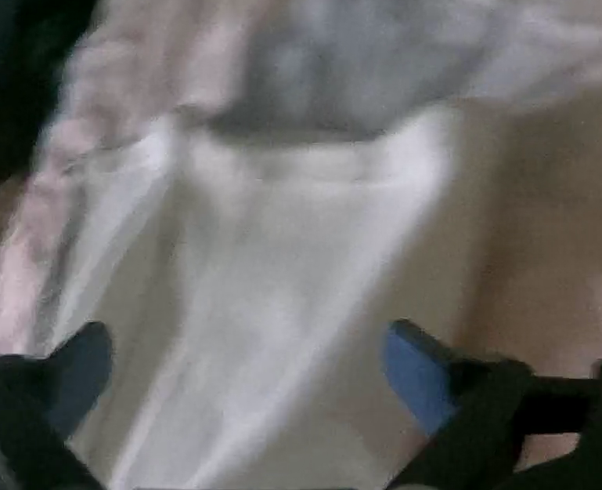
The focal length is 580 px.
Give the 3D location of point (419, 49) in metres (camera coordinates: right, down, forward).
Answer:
(0.058, -0.092, 0.266)

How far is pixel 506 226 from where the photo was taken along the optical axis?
219 millimetres

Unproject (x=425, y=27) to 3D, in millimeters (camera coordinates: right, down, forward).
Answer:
(62, -105, 267)

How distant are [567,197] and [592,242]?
0.068 ft

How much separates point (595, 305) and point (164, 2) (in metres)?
0.397

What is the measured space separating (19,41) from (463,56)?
1188mm

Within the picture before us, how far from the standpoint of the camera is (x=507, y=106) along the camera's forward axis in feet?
0.747

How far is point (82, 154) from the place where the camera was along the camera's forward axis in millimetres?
450

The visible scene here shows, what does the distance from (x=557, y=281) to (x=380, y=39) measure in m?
0.154

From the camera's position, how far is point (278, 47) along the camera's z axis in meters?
0.331

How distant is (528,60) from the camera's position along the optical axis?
0.226 meters

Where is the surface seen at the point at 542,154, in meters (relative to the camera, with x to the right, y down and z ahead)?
(0.096, -0.034, 0.215)

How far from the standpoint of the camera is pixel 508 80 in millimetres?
231

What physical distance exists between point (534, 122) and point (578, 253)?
5.6 cm

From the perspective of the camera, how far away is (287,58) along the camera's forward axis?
32.3 cm

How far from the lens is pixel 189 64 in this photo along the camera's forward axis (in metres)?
0.387

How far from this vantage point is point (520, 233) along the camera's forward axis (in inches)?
8.43
